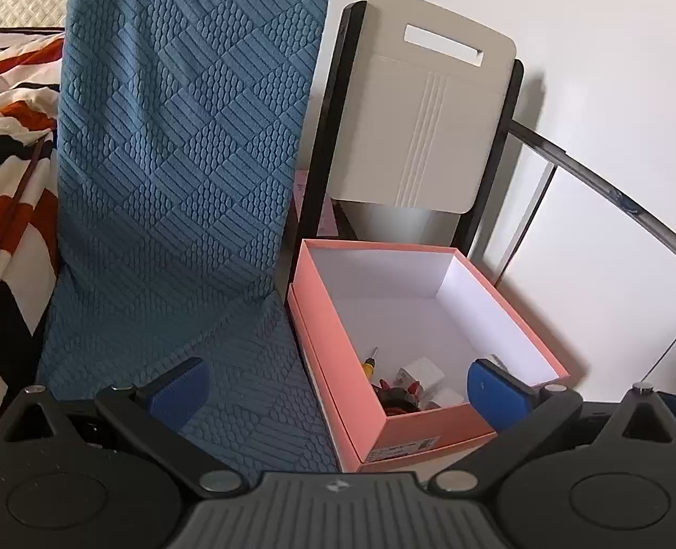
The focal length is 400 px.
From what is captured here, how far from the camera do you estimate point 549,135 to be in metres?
0.668

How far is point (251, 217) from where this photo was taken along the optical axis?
61.6 cm

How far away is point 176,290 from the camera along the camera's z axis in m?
0.624

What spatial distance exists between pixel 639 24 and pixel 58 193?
97.9 cm

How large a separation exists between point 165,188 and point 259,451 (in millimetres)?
390

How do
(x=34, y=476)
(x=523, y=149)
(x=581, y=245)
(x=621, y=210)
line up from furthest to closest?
(x=523, y=149) → (x=581, y=245) → (x=621, y=210) → (x=34, y=476)

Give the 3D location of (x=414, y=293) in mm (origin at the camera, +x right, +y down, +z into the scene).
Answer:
(151, 38, 785)

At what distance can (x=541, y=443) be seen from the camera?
0.226ft

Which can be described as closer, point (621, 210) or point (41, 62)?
point (621, 210)

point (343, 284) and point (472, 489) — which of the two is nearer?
point (472, 489)

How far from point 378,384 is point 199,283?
33.1 cm

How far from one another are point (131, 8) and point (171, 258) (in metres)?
0.397

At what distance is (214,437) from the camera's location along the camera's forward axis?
0.448 m

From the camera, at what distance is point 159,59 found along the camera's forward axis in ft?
1.498

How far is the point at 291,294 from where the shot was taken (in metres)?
0.688

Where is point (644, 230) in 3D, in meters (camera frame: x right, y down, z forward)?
(0.479, -0.066, 0.493)

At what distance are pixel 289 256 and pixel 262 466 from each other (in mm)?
388

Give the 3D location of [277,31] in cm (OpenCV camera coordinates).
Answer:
(-8.5, -33.7, 48.0)

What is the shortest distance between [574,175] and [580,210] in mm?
65

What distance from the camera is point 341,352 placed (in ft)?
1.571

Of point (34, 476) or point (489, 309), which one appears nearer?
point (34, 476)

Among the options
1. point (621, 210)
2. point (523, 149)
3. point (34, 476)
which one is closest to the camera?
point (34, 476)

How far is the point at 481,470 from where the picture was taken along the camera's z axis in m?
0.063
